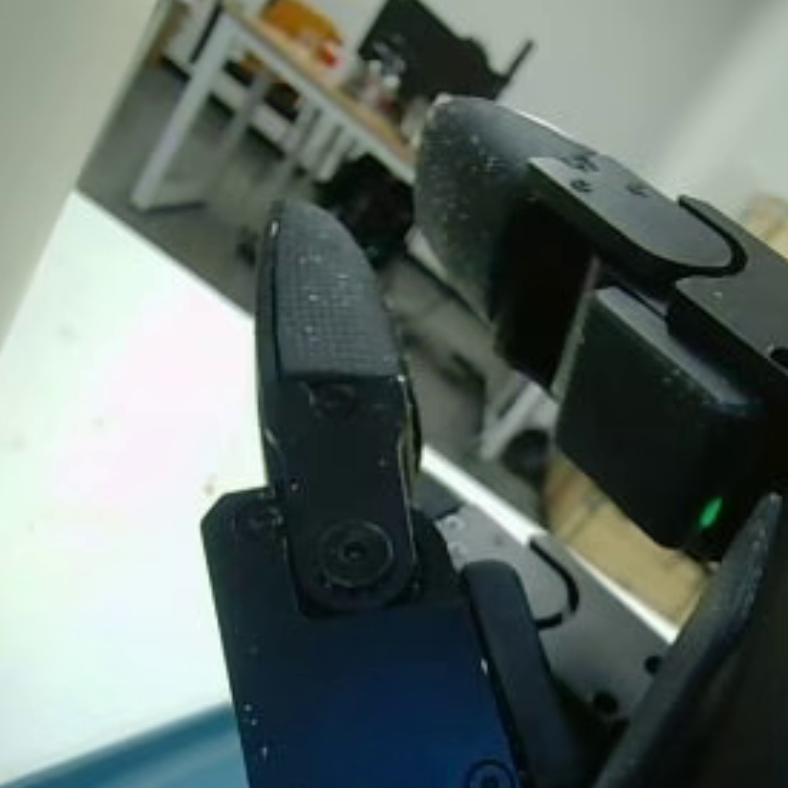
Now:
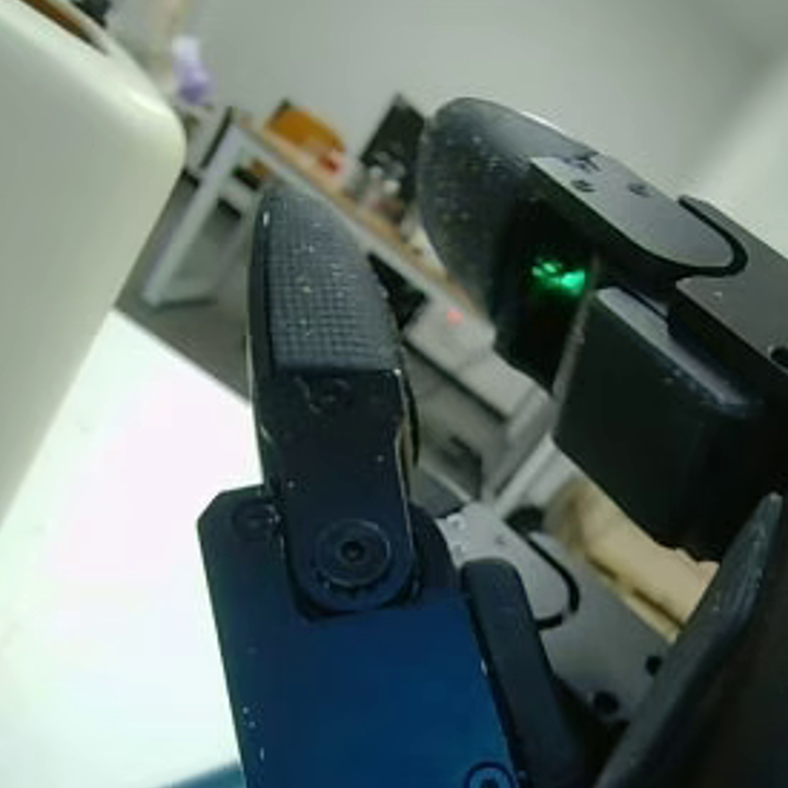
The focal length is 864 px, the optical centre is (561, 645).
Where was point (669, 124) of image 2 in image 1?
[686, 18]
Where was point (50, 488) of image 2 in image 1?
[28, 399]
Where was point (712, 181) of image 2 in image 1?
[730, 82]
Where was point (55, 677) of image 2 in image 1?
[38, 606]
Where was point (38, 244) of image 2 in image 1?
out of view
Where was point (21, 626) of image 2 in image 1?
out of view
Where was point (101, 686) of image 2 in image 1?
[88, 616]
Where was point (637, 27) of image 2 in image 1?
out of view
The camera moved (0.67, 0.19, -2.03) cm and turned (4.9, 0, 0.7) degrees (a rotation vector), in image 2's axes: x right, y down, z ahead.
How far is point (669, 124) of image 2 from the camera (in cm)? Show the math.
In image 1: (686, 18)
Lens distortion: small
Corrected for the turn = (686, 18) rotated by (-4.9, 0, -0.7) degrees = (672, 123)
Disparity in x = 672 - 669 = 3 px, too small to triangulate
Estimated depth ≈ 274.7 cm
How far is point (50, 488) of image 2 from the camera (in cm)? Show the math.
In image 1: (28, 399)
Lens distortion: small
Corrected for the turn = (28, 399) rotated by (-4.9, 0, -0.7) degrees = (36, 484)
Disparity in x = 36 - 50 = -14 px
Pixels from centre = 36 - 561 = -525 px
Depth = (focal length · move right - pixels from centre · move ahead) / disparity = (864 · 0.67 - (-525) · (-2.03)) / (-14) = (578.88 - 1065.75) / (-14) = -486.87 / (-14) = 34.8 cm
